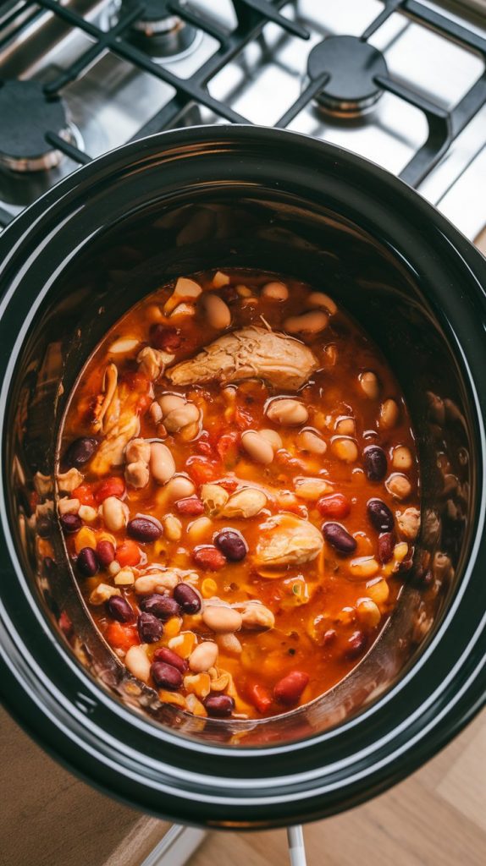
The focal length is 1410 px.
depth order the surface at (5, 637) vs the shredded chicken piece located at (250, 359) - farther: the shredded chicken piece located at (250, 359)
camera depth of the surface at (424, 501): 83 centimeters
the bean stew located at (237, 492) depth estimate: 82 centimeters
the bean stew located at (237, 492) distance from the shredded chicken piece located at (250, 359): 8 centimeters
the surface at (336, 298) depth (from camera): 86 centimeters
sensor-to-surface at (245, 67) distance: 94 centimeters
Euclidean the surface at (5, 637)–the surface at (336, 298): 30 centimeters
